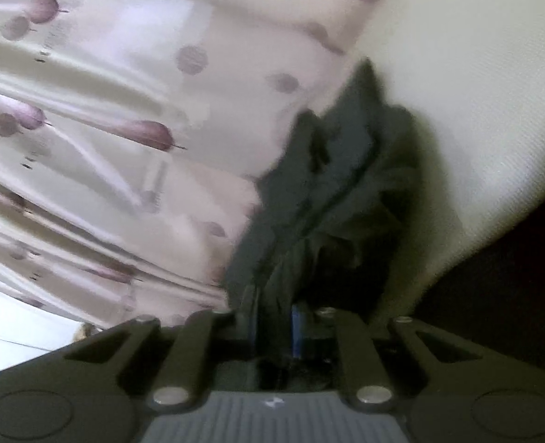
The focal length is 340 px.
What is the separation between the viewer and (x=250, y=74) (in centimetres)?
76.4

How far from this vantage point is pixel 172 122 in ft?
2.65

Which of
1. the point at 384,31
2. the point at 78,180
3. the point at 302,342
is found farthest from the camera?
the point at 78,180

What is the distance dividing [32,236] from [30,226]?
38 millimetres

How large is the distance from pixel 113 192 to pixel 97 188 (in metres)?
0.06

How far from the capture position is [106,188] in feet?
3.31

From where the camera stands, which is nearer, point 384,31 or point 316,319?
point 316,319

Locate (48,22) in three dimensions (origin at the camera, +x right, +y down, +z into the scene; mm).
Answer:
(-599, -524, 668)

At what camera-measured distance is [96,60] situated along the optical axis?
2.388ft

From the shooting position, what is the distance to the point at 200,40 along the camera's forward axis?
2.347 ft

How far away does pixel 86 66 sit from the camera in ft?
2.41

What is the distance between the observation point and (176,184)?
99.3 centimetres

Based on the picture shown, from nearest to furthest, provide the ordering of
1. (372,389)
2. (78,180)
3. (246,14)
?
(372,389) < (246,14) < (78,180)

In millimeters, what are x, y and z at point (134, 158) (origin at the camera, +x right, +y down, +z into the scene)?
(-405, -184, 949)

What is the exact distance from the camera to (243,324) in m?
0.10

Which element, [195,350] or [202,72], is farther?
[202,72]

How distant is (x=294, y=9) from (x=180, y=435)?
75.7cm

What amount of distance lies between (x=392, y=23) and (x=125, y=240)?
3.155 ft

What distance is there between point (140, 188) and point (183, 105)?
33.7 cm

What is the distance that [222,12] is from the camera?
672 millimetres

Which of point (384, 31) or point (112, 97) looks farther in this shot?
point (112, 97)

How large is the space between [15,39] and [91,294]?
1.06 metres

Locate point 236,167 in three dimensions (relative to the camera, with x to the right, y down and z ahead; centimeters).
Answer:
(-9.4, -14.1, 90.0)
